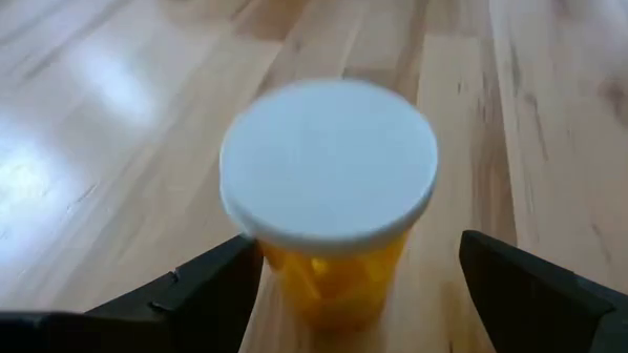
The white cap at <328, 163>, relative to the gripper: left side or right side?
Left

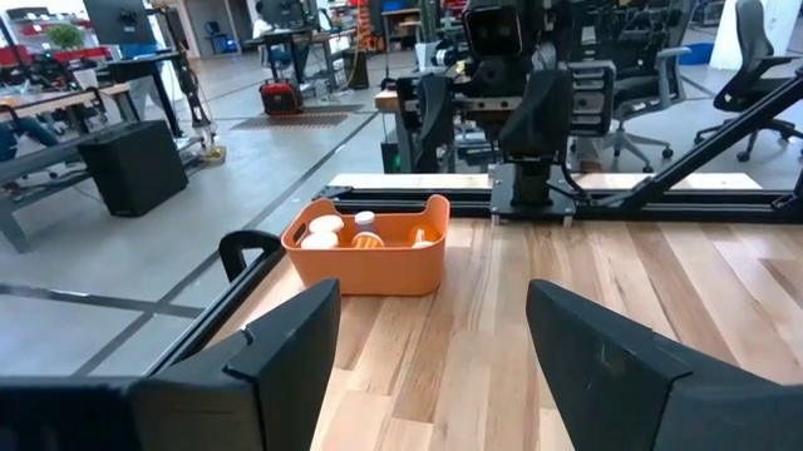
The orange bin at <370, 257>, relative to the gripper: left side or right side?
Left

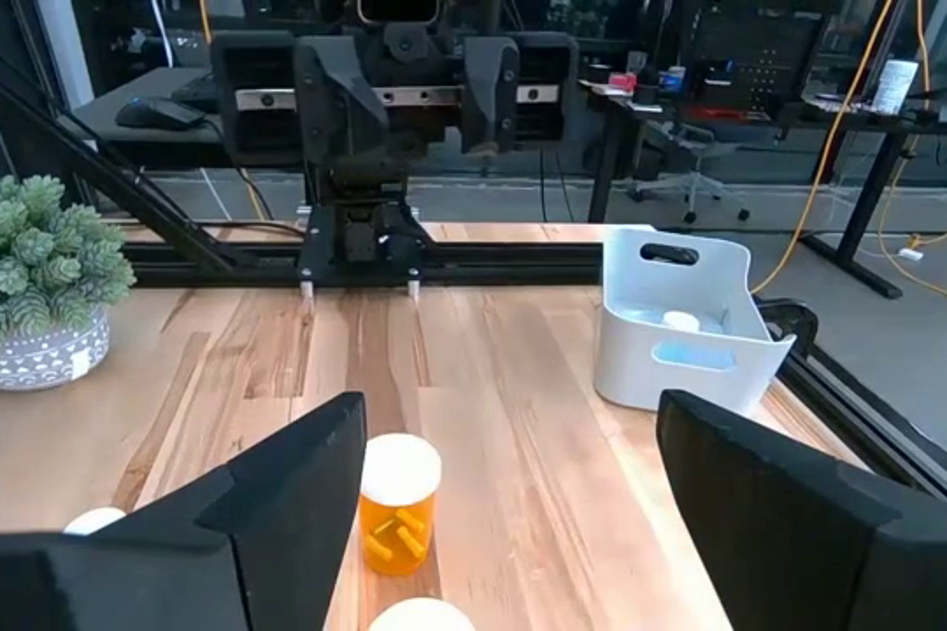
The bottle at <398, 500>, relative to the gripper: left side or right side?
Left

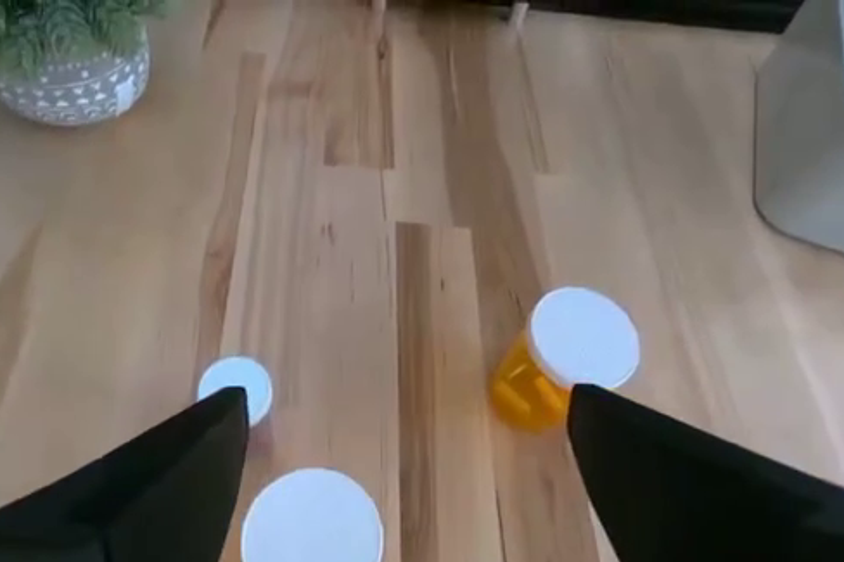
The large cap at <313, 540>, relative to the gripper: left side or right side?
Left

